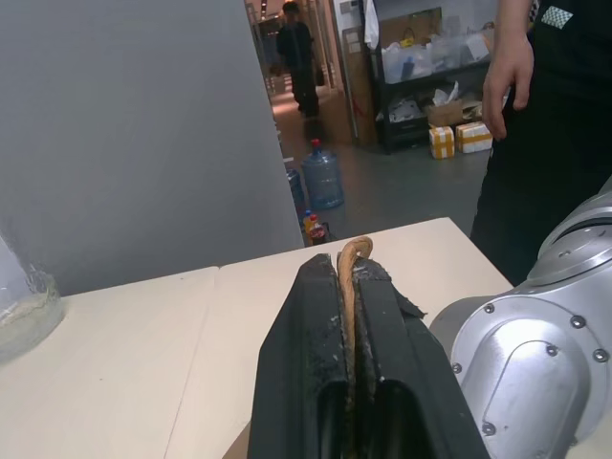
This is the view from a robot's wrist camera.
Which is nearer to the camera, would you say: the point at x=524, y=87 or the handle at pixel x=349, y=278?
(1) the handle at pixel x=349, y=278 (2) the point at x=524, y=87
(1) the handle at pixel x=349, y=278
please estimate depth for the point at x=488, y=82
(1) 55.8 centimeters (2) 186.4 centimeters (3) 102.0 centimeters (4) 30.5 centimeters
(1) 55.8 centimeters
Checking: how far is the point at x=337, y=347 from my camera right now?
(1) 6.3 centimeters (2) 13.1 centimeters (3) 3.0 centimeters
(1) 6.3 centimeters
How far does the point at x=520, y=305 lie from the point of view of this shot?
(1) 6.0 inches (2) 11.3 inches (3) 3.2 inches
(1) 6.0 inches
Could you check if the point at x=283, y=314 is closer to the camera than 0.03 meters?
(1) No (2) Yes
(1) No
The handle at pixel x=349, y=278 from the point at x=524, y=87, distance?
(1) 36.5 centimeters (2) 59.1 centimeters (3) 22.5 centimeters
(2) 59.1 centimeters
